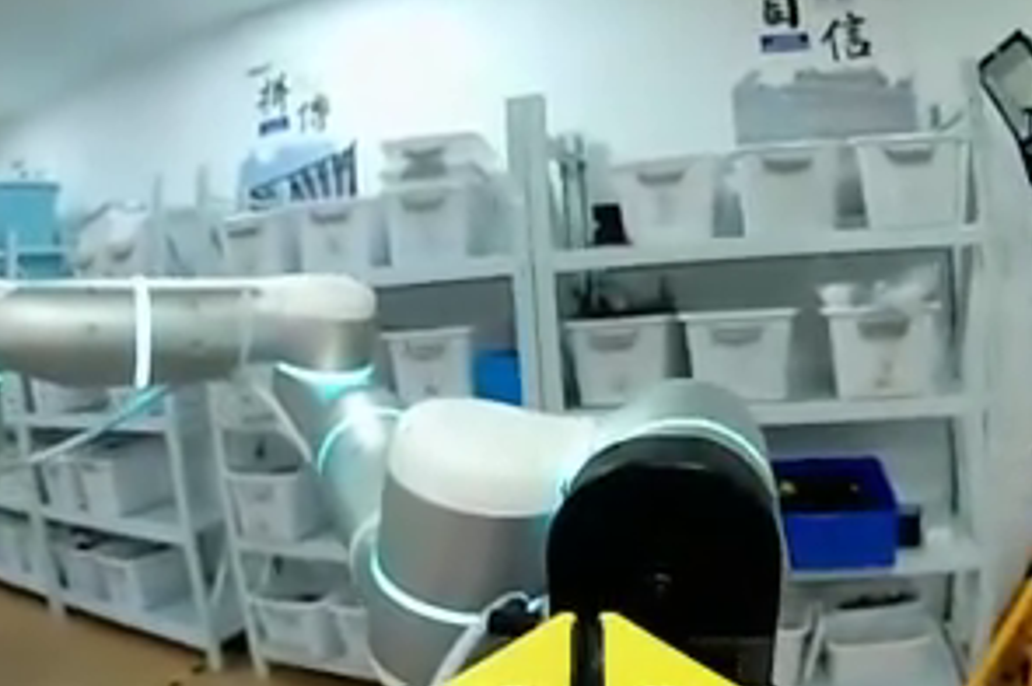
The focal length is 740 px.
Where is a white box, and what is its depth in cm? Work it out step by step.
Location: (743, 344)
Endpoints: (690, 355), (788, 355)
Size in the image = 788 − 690 = 98 px
Real size ≈ 24.6 cm
Distance = focal length × real size ÷ size in the image = 740 × 24.6 ÷ 98 = 185.8 cm
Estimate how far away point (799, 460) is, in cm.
228.5
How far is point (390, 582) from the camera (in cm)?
37.0
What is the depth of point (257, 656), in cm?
229.4
